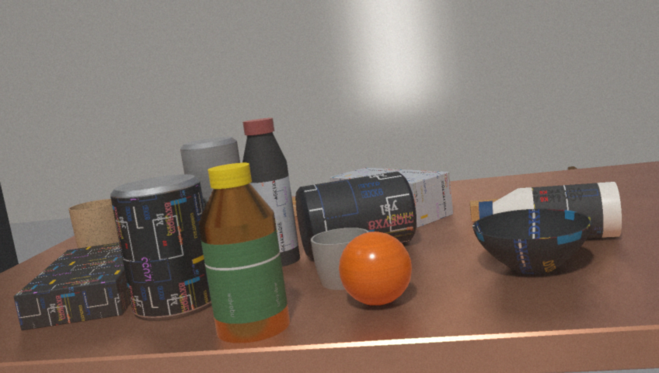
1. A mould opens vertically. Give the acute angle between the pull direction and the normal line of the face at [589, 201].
57 deg.
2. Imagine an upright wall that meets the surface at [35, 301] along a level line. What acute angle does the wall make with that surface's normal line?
90 deg.
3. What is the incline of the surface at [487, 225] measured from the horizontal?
68 deg.
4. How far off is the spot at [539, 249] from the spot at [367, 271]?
13.5 cm.
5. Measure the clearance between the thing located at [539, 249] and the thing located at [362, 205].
7.7 cm.
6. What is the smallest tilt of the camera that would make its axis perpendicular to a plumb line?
10 deg.
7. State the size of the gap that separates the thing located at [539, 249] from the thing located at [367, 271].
6.5 cm.
